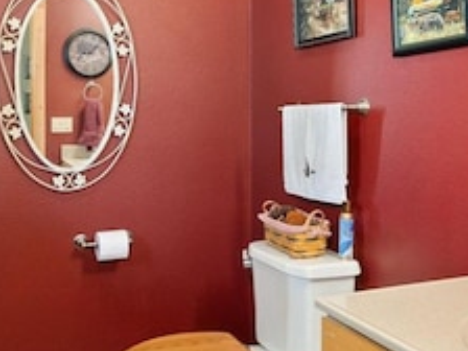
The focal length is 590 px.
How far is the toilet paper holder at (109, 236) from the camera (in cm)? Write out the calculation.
Edges: (72, 241), (131, 238)
True span ≈ 23.4 cm
Span in pixels = √((131 − 72)² + (241 − 238)²) = 59 px
Depth = focal length × true span ÷ span in pixels = 590 × 23.4 ÷ 59 = 234.0 cm
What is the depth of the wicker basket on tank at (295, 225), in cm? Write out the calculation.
Edges: (263, 228), (331, 228)
True span ≈ 22.0 cm
Span in pixels = 331 − 263 = 68 px
Depth = focal length × true span ÷ span in pixels = 590 × 22.0 ÷ 68 = 190.9 cm
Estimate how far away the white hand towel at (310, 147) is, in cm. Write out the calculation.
Edges: (315, 103), (317, 202)
True span ≈ 32.3 cm
Span in pixels = √((317 − 315)² + (202 − 103)²) = 99 px
Depth = focal length × true span ÷ span in pixels = 590 × 32.3 ÷ 99 = 192.5 cm
